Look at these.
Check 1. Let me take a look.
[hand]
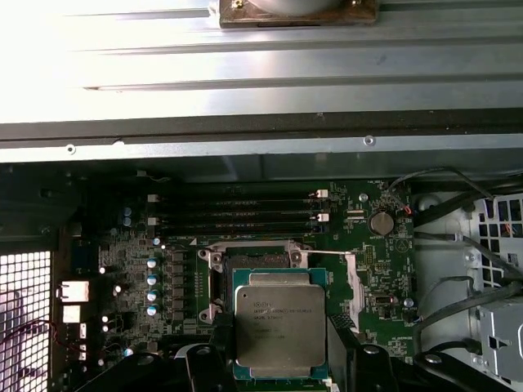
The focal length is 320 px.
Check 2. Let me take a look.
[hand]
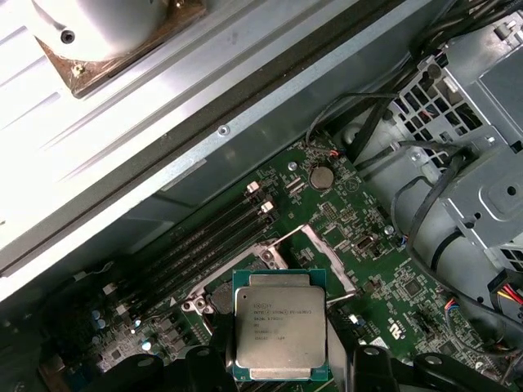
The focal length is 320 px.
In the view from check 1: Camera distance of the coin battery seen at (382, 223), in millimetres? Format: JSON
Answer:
{"estimate_mm": 287}
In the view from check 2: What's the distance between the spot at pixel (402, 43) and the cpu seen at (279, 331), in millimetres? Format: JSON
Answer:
{"estimate_mm": 218}
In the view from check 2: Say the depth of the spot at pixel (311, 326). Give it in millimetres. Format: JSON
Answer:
{"estimate_mm": 147}
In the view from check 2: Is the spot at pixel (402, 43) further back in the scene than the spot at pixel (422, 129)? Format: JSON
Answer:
{"estimate": false}
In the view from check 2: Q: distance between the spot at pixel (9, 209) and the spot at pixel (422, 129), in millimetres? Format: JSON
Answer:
{"estimate_mm": 392}
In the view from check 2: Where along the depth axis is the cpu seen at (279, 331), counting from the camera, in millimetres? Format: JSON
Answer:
{"estimate_mm": 148}
